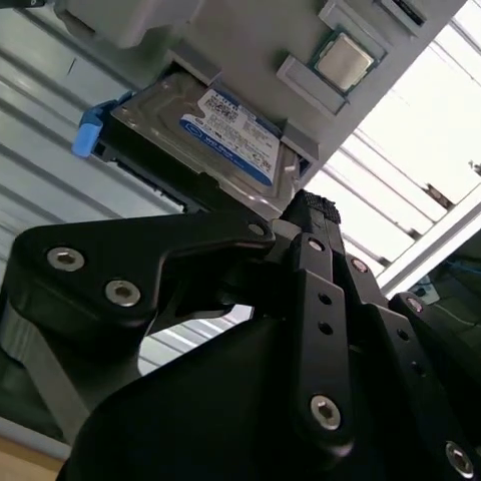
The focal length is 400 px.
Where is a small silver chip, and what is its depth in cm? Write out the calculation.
Position in the image: (344, 62)
Endpoints: (325, 47), (362, 78)
Apparent size = √((362 − 325)² + (78 − 47)²) = 48 px
Actual size ≈ 3.4 cm
Distance = focal length × actual size ÷ apparent size = 400 × 3.4 ÷ 48 = 28.3 cm
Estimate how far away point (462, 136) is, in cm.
32.2
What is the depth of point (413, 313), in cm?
11.1
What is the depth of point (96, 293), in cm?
6.9
